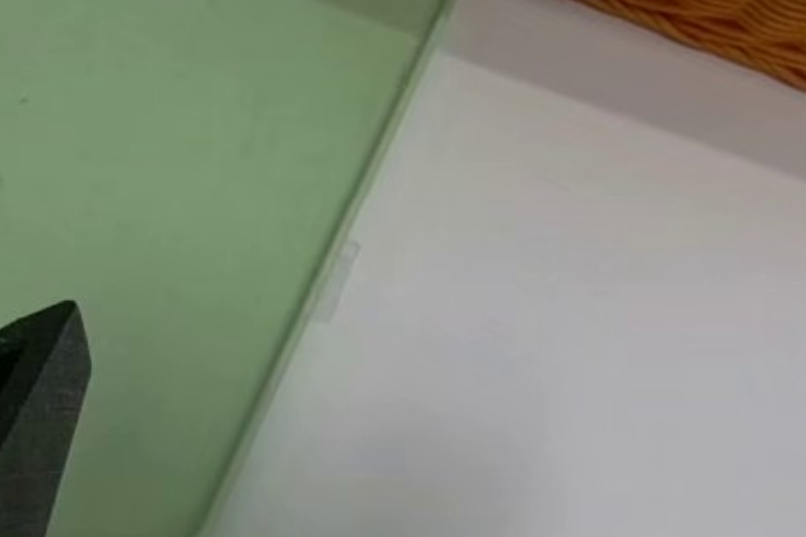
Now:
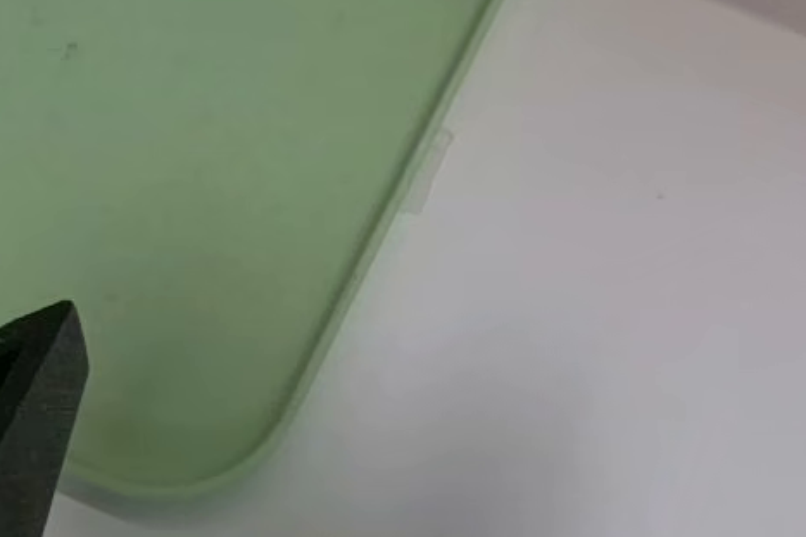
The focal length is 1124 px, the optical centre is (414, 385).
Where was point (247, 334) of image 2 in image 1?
[175, 445]
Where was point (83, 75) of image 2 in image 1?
[10, 206]
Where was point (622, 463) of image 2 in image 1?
out of view
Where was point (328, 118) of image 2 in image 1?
[244, 236]
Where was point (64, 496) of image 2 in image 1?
out of view
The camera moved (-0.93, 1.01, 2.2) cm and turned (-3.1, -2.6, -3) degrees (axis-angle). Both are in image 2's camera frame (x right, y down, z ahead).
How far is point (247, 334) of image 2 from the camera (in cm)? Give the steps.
Match in image 1: (175, 445)
Lens distortion: small
Without the rotation = (175, 445) rotated by (3.1, 2.6, 3) degrees = (227, 373)
Parallax in y = 373 - 334 = 39 px
Pixels from centre = 373 - 385 = -12 px
Depth = (focal length × move down - pixels from centre × move ahead) / parallax = (1124 × 1.01 - (-12) × 2.2) / 39 = (1135.24 - (-26.4)) / 39 = 1161.64 / 39 = 29.8 cm
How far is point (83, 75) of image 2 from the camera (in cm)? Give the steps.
Match in image 1: (10, 206)
Lens distortion: small
Without the rotation = (10, 206) rotated by (3.1, 2.6, 3) degrees = (74, 127)
Parallax in y = 127 - 75 = 52 px
Pixels from centre = 127 - 385 = -258 px
Depth = (focal length × move down - pixels from centre × move ahead) / parallax = (1124 × 1.01 - (-258) × 2.2) / 52 = (1135.24 - (-567.6)) / 52 = 1702.84 / 52 = 32.7 cm
